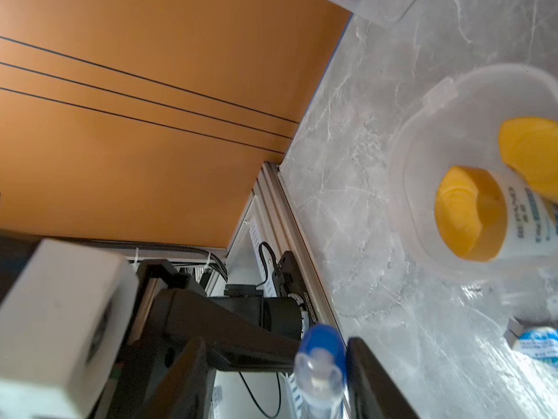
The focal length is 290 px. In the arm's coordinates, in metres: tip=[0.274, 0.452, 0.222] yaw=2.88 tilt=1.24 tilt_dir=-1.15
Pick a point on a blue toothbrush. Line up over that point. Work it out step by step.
Blue toothbrush: at (318, 365)
Where the gripper would land: (276, 353)
Gap right in the image ≈ 0.014 m
Gap up in the image ≈ -0.001 m
Image right, in the arm's axes = (cos(yaw), sin(yaw)) = (cos(2.88), sin(2.88)) = (-0.966, 0.259)
Image up, in the arm's axes = (-sin(yaw), cos(yaw)) = (-0.259, -0.966)
Move = gap right × image right + gap up × image up = 0.014 × (-0.966, 0.259) + (-0.001) × (-0.259, -0.966) = (-0.013, 0.005) m
Target = tip + move = (0.274, 0.452) + (-0.013, 0.005) = (0.261, 0.457) m
Distance to move = √((-0.013)² + 0.005²) = 0.014 m
Lined up before the move (within 0.02 m)? 0.014 < 0.02, so yes
